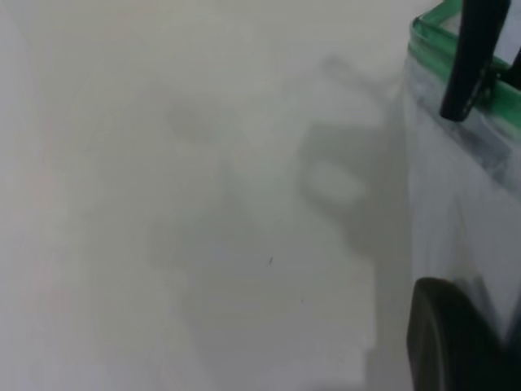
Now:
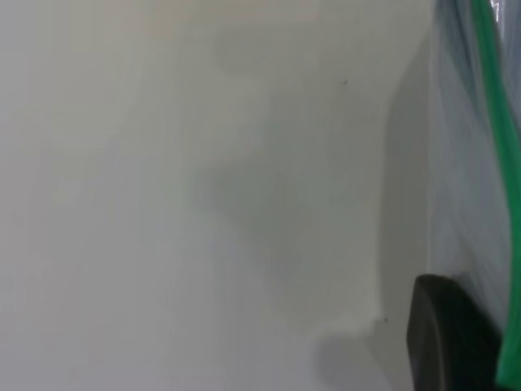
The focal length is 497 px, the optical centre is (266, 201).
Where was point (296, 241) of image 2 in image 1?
out of view
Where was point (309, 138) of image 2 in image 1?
[234, 327]
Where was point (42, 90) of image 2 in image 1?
out of view
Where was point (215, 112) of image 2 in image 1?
[131, 301]
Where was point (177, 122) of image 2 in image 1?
[89, 315]
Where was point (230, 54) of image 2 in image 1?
[146, 234]
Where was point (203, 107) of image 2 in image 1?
[118, 295]
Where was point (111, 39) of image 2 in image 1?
[18, 222]
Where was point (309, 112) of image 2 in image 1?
[232, 295]
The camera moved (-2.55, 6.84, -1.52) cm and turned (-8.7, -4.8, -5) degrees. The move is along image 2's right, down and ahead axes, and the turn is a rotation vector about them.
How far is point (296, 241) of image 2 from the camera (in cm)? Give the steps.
Same point in image 1: out of view, so can't triangulate
Estimated depth ≈ 30.2 cm
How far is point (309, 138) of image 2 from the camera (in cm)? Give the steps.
Same point in image 1: (234, 327)
Lens distortion: small
With the camera's turn undone = (234, 327) rotated by (8.7, 4.8, 5) degrees = (269, 248)
Parallax in y = 248 - 138 = 110 px
Pixels from centre = 248 - 201 = 47 px
Depth = (focal length · move down - pixels from centre · move ahead) / parallax = (497 · 6.84 - 47 · (-1.52)) / 110 = (3399.48 - (-71.44)) / 110 = 3470.92 / 110 = 31.6 cm
